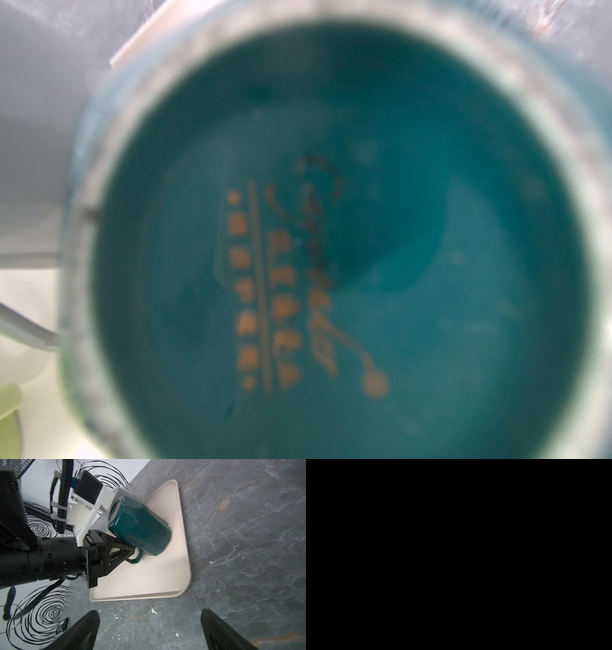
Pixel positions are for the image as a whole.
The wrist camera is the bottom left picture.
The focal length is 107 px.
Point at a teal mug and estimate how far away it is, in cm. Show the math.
Pixel: (140, 528)
Edge pixels: (117, 538), (157, 515)
Size in pixels = √((157 - 117)² + (538 - 515)²) = 46 px
True size ≈ 8.5 cm
Depth = focal length × true size / size in pixels = 107 × 8.5 / 46 = 19.8 cm
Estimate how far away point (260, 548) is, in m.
0.13
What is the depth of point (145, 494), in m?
0.37
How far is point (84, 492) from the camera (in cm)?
14.1
